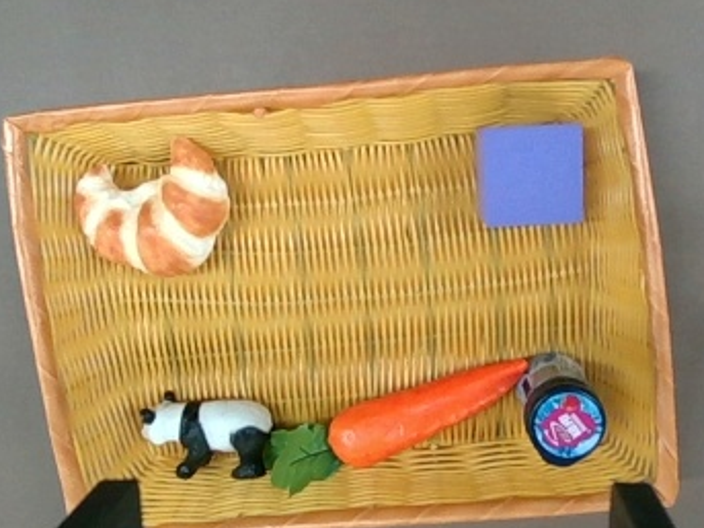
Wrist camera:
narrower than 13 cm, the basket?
No
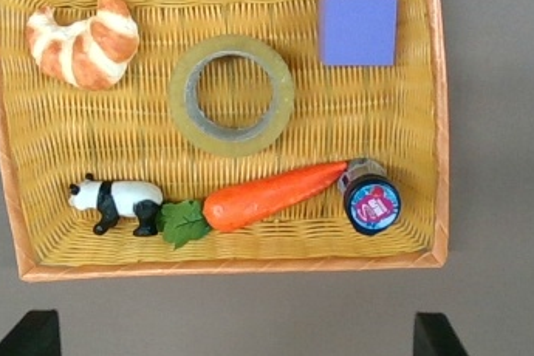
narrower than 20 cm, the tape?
Yes
